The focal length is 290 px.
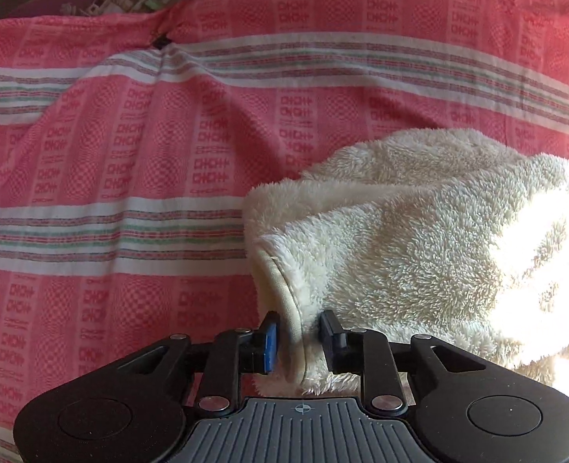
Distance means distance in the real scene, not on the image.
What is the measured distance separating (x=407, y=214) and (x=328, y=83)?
255 millimetres

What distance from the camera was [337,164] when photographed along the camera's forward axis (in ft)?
0.81

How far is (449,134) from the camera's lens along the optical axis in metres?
0.26

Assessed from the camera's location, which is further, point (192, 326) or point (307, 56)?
point (307, 56)

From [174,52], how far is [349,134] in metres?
0.29

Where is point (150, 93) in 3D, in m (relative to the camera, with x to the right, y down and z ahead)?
(-0.181, -0.186, 0.334)

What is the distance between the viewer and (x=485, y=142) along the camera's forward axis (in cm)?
24.8

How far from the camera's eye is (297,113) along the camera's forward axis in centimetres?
33.7

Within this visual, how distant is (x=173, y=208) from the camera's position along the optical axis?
0.28 metres

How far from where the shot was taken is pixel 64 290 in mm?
237

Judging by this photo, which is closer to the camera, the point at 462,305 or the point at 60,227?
the point at 462,305

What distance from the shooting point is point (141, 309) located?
235mm

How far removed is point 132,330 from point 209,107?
262 millimetres

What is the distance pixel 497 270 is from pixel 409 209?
68 mm

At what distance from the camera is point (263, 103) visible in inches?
13.41

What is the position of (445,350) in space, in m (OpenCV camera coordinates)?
(0.054, 0.039, 0.081)

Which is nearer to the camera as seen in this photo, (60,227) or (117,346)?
(117,346)

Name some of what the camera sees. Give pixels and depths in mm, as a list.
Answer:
- fleece (536, 263): 142 mm
